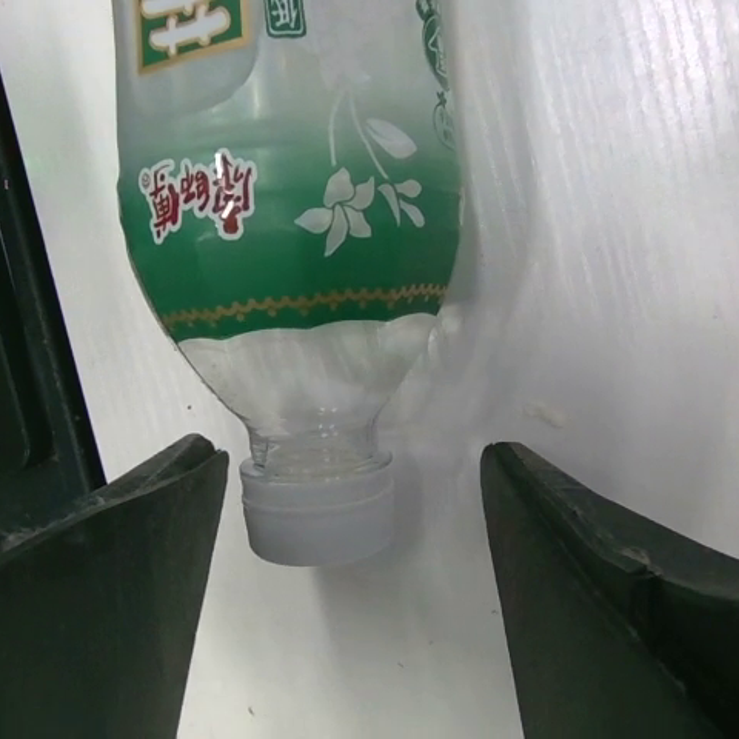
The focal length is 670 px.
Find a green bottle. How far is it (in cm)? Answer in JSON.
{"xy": [291, 177], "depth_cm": 10.0}
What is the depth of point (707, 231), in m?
0.134
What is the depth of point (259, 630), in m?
0.186
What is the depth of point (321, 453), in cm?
12.3
